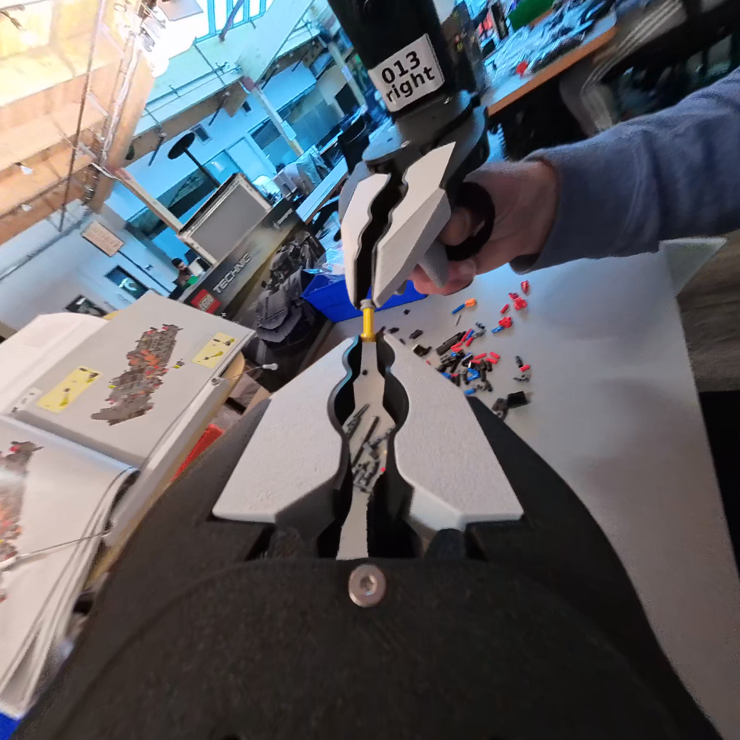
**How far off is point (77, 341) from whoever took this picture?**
about 44.6 cm

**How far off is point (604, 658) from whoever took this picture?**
about 4.2 cm

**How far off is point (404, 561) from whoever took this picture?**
about 5.2 cm

